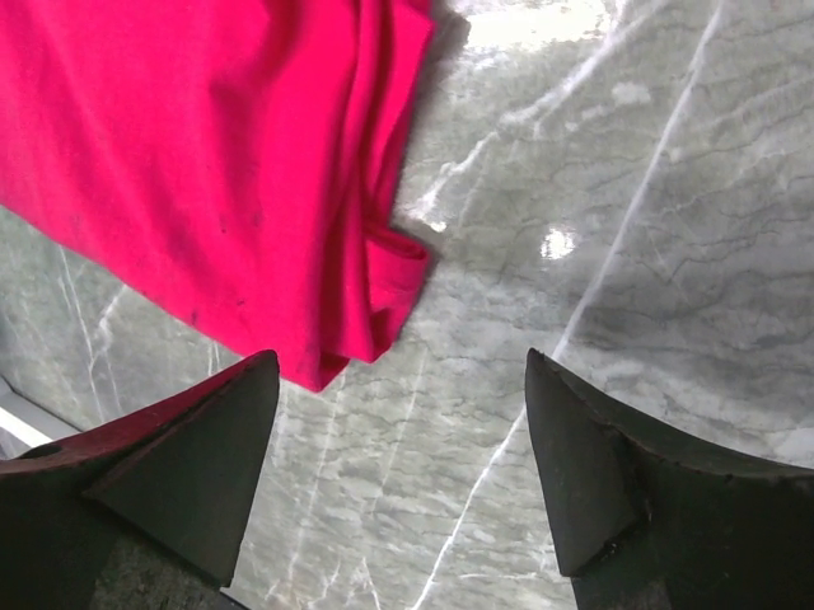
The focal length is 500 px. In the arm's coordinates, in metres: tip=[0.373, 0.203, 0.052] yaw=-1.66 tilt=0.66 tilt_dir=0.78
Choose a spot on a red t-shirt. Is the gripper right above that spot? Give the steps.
Red t-shirt: pixel (207, 146)
Going straight down, the gripper lands at: (457, 312)
Gap right in the picture ~ -0.073 m
Gap up in the picture ~ 0.057 m
Picture right, in the arm's axes = (cos(yaw), sin(yaw)) = (cos(-1.66), sin(-1.66)) = (-0.089, -0.996)
Picture up, in the arm's axes = (-sin(yaw), cos(yaw)) = (0.996, -0.089)
Move = gap right * picture right + gap up * picture up = -0.073 * (-0.089, -0.996) + 0.057 * (0.996, -0.089) = (0.063, 0.068) m
Goal = tip + move = (0.373, 0.203) + (0.063, 0.068) = (0.436, 0.271) m
Distance to move = sqrt(0.063**2 + 0.068**2) = 0.093 m
Lined up (within 0.02 m)? 0.093 >= 0.02, so no
